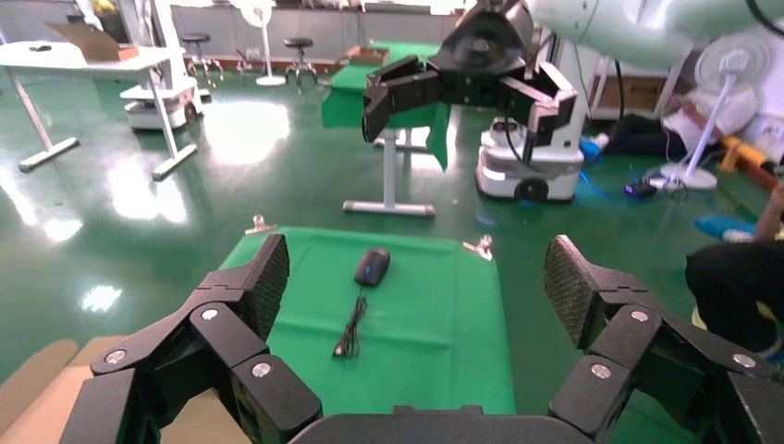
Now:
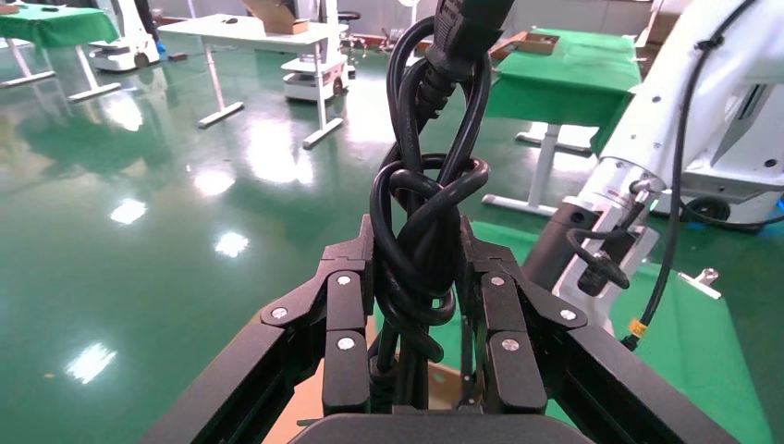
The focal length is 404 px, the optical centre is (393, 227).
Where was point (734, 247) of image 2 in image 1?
[556, 216]
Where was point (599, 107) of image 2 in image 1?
[425, 110]
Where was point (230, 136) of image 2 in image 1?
[64, 176]
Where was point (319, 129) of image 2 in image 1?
[170, 158]
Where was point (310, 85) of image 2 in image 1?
[154, 113]
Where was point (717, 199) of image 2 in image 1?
[538, 179]
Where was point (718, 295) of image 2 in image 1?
[491, 257]
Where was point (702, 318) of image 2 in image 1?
[474, 278]
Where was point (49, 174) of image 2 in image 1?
out of view
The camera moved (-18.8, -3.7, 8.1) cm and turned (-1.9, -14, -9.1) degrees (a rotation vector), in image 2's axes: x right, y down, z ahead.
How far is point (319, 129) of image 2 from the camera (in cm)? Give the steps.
Match in image 1: (170, 158)
Lens distortion: small
Without the rotation = (170, 158) rotated by (1.9, 14, 9.1) degrees = (297, 127)
Disparity in x = 297 − 319 = -22 px
Pixels from centre = 297 − 393 = -96 px
Depth = (focal length × move right − pixels from centre × move ahead) / disparity = (404 × (-18.8) − (-96) × 8.1) / (-22) = (-7595.2 − (-777.6)) / (-22) = -6817.6 / (-22) = 309.9 cm
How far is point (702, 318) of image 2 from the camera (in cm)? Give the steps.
Match in image 1: (474, 278)
Lens distortion: small
Without the rotation = (474, 278) rotated by (1.9, 14, 9.1) degrees = (574, 289)
Disparity in x = 574 − 702 = -128 px
Pixels from centre = 574 − 393 = 181 px
Depth = (focal length × move right − pixels from centre × move ahead) / disparity = (404 × (-18.8) − 181 × 8.1) / (-128) = (-7595.2 − 1466.1) / (-128) = -9061.3 / (-128) = 70.8 cm
